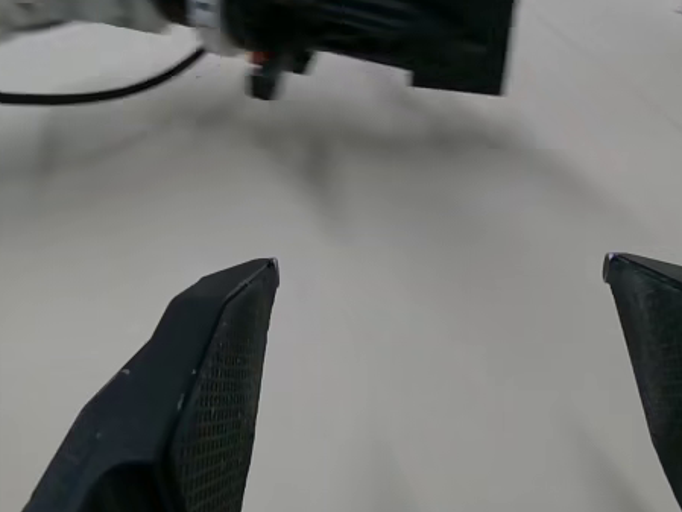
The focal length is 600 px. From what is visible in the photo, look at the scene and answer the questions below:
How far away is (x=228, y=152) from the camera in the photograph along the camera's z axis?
29.4 cm

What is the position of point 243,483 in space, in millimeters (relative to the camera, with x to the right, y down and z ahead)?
(-13, 31, 85)

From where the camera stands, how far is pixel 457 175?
10.61 inches

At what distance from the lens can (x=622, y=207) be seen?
248mm

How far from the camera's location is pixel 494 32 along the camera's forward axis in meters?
0.225

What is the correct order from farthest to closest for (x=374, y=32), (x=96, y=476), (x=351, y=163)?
(x=351, y=163), (x=374, y=32), (x=96, y=476)

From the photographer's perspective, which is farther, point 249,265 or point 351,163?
point 351,163

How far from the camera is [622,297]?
0.321 ft

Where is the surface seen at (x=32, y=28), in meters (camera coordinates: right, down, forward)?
(-0.138, -0.102, 0.271)

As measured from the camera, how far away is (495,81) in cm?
24.0

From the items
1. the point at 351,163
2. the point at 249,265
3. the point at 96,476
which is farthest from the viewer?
the point at 351,163

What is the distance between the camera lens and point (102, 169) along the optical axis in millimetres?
297

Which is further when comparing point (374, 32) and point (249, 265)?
point (374, 32)

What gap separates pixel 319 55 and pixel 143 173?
121mm

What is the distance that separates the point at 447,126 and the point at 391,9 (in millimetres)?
82

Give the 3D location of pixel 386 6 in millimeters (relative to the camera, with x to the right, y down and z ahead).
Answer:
(18, -96, 226)

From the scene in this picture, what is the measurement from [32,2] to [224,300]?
9.57 inches

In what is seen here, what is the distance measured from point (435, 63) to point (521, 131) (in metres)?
0.074

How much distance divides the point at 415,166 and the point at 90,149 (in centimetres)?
16.5

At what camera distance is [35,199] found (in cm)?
28.9

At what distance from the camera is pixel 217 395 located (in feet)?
0.241
